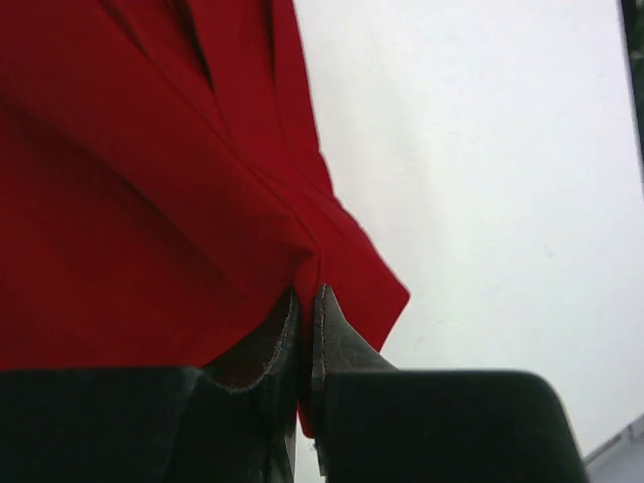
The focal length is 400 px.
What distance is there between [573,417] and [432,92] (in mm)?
328

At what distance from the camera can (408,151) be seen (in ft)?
0.918

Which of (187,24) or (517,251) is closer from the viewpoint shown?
(187,24)

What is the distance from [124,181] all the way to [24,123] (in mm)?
49

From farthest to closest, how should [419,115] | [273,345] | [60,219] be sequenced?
[419,115] > [60,219] > [273,345]

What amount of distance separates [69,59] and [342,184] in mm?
159

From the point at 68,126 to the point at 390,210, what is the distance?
19.4 centimetres

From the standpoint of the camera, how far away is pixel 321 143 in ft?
0.835

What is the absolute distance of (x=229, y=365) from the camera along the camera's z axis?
77 millimetres

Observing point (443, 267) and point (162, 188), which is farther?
point (443, 267)

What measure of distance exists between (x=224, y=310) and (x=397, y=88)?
187 mm

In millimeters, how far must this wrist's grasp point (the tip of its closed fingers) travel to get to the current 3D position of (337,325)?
47

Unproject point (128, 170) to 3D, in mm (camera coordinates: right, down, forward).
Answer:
(-94, -34, 182)

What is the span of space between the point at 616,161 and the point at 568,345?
0.178m

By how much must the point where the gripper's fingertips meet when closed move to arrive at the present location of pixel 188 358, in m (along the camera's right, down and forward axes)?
(-0.066, 0.039, 0.049)

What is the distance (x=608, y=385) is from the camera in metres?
0.393

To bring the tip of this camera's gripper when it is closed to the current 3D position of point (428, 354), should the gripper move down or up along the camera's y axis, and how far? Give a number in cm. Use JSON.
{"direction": "down", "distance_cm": 6.6}

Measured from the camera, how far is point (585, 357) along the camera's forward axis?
0.375m

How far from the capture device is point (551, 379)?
14.22 inches

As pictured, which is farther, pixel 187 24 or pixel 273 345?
pixel 187 24

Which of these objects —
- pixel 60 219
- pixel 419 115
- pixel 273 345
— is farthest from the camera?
pixel 419 115

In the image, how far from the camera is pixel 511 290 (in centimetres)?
33.2

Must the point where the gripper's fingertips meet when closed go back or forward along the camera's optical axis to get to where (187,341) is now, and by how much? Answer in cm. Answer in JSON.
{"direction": "forward", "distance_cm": 5.0}

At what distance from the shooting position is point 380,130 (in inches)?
10.64

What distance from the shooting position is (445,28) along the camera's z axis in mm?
283

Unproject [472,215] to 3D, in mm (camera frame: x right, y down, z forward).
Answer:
(110, -22, 308)

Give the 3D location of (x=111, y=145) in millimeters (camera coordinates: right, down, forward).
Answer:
(-100, -45, 177)
